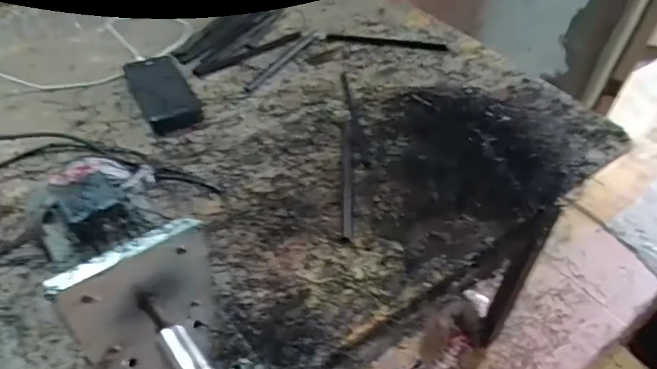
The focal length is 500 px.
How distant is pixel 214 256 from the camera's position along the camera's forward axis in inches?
20.71

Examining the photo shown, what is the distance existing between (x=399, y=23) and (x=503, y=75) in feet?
0.711

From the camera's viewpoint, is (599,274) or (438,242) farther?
(599,274)

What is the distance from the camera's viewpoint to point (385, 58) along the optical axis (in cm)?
83.0

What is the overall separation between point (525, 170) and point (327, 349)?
1.107 ft

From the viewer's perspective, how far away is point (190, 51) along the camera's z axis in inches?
31.69

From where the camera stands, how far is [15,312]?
18.31 inches

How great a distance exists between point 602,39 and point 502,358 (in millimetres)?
988

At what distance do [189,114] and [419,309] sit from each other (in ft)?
1.283

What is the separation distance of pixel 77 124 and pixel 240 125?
212 millimetres

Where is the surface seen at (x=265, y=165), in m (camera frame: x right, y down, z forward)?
(-0.079, -0.024, 0.633)

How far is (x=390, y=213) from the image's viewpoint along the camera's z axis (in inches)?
22.86

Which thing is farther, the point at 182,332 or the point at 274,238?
the point at 274,238

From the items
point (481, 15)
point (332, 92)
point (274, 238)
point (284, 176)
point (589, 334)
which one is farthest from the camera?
point (481, 15)

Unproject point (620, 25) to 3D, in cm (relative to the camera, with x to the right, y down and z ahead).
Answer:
(86.0, -46.7, 148.2)

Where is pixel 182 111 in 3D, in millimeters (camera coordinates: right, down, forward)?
(-193, -97, 666)

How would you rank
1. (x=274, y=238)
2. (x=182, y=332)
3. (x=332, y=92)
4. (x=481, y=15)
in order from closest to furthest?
1. (x=182, y=332)
2. (x=274, y=238)
3. (x=332, y=92)
4. (x=481, y=15)

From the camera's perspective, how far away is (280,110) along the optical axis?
0.721 m

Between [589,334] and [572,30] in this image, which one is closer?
[589,334]

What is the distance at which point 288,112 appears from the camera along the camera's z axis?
719mm

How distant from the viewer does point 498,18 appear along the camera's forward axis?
5.588 feet

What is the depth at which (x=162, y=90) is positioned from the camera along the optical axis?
0.695 m

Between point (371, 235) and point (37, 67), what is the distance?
1.882ft
